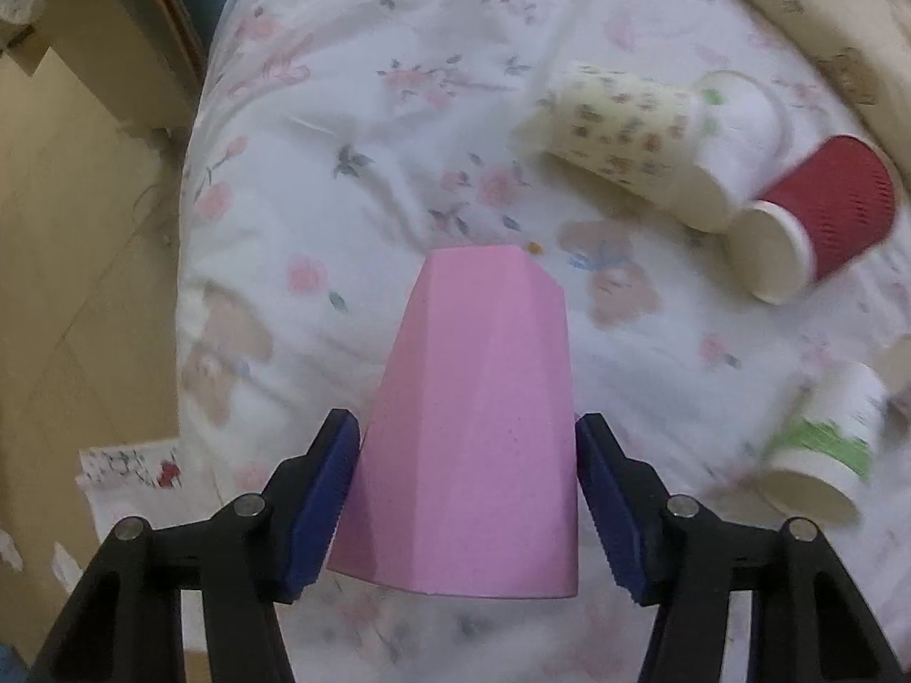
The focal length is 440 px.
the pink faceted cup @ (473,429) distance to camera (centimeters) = 9.8
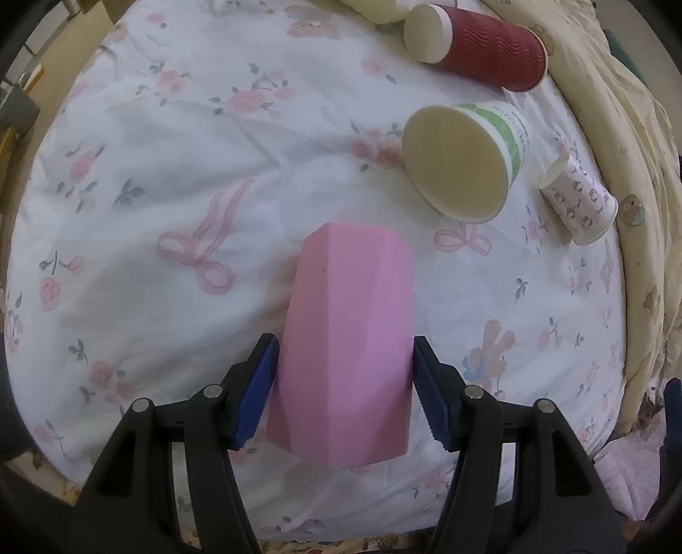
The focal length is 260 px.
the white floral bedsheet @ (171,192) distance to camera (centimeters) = 11.8
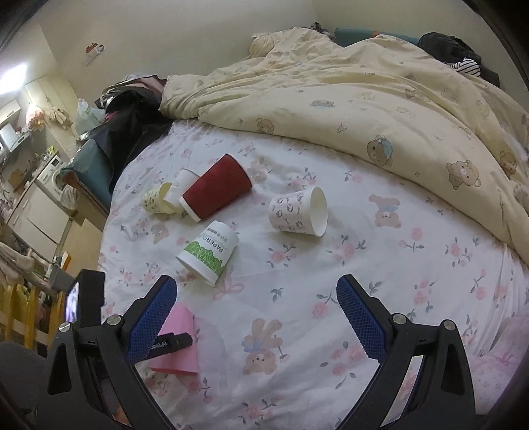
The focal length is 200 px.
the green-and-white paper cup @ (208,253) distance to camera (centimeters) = 27.0
